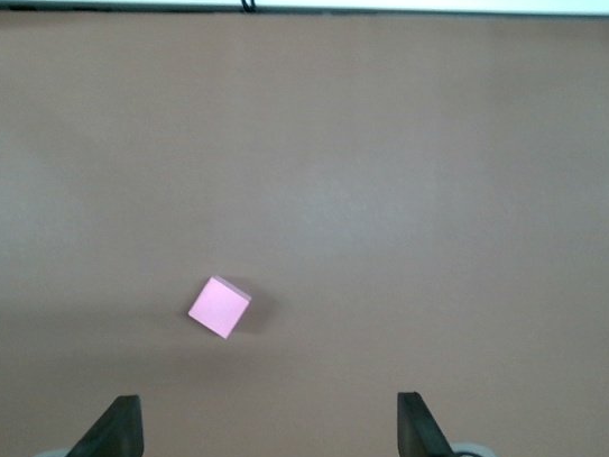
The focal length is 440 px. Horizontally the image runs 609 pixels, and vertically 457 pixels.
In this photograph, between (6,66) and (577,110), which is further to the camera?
(577,110)

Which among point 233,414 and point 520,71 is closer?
point 233,414

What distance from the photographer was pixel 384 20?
681 mm

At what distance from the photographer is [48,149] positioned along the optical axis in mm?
646

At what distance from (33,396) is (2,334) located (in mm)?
104

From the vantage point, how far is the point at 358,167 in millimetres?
670

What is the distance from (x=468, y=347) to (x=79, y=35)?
0.762m

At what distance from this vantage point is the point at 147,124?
2.151 ft

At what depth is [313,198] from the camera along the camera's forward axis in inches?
26.18

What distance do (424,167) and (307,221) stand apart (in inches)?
7.84

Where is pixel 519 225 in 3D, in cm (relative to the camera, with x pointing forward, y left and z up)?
(68.0, -33.7, 0.5)

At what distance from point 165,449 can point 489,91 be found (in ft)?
2.434

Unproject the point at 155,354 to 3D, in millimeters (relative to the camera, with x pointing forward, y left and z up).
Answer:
(642, 224, -189)

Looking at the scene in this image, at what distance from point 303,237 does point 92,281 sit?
323 millimetres

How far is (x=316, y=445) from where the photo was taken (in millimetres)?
650

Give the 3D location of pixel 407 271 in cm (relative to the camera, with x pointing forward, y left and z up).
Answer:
(66.8, -15.9, -6.6)

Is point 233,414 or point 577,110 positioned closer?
point 233,414

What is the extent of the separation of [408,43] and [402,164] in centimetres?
19.0

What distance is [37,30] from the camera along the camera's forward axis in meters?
0.653

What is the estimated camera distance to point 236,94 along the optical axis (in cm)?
66.5

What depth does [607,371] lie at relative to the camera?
678 millimetres
